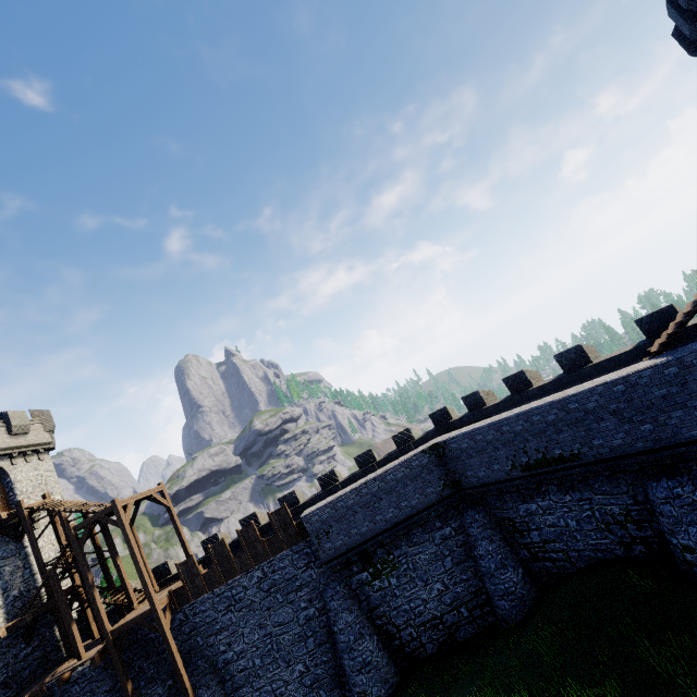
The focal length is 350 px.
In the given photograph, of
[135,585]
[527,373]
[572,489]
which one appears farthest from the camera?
[135,585]

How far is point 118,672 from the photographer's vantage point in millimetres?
18031

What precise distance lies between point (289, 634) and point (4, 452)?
77.4ft

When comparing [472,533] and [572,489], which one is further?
[472,533]

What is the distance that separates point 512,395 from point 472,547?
804 centimetres

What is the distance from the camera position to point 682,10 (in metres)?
11.4

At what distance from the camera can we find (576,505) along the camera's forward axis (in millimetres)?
14508

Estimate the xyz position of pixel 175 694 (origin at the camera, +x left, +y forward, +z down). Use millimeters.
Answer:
(9140, 18453, 18309)

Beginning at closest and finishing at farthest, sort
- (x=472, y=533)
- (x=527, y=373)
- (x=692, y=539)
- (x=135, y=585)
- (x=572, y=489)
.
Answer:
(x=692, y=539), (x=572, y=489), (x=472, y=533), (x=527, y=373), (x=135, y=585)

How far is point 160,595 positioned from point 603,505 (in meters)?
23.9

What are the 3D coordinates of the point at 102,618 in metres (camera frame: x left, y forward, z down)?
(13.07, 18.55, 14.34)

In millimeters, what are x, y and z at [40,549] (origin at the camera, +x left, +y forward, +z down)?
(21325, 24156, 13928)

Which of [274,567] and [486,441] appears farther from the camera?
[274,567]

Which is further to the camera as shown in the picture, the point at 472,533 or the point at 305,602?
the point at 305,602

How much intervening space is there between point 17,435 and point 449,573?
1244 inches

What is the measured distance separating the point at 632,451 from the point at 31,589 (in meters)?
34.2

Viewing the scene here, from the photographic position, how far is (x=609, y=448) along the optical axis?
41.6 ft

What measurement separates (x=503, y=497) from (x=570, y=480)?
3324 millimetres

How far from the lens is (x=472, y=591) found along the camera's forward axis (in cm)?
1769

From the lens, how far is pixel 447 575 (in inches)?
706

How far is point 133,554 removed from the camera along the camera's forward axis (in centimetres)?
1880

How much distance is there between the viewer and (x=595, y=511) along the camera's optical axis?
1405cm

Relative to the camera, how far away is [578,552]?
14.9 m
